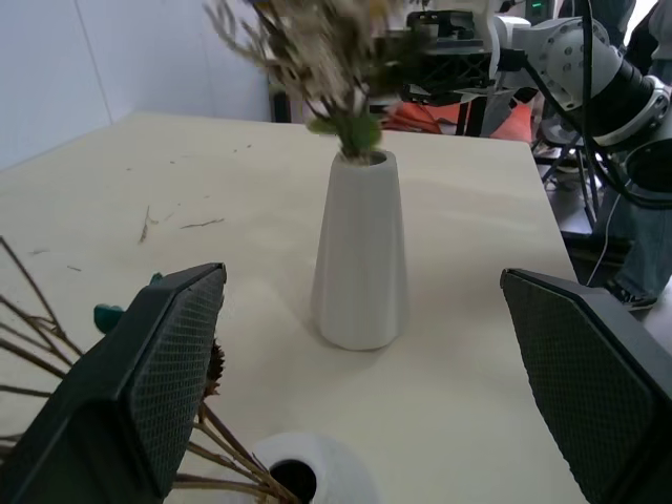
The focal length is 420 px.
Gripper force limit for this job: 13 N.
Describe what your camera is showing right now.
Between my two dark gripper fingers, a tall pale vase of stems stands on a cream table, with another white vase and brown twigs in front and a robot arm in the background.
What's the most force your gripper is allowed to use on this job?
My gripper force is limited to 13 N.
How far away does point (82,17) sit from the point where this was shot? Roughly is fine.
70 cm, roughly.
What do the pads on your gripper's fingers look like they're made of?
They look like dark, textured rubber or a similar soft material.
Tell me the distance from the viewpoint to the tall white cone vase at (361,257). Roughly is fine.
Its depth is about 28 cm.
Camera distance of point (534,393)? Roughly is fine.
9 cm from the camera.
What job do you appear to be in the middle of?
I seem to be arranging dried or artificial stems in vases on a table.
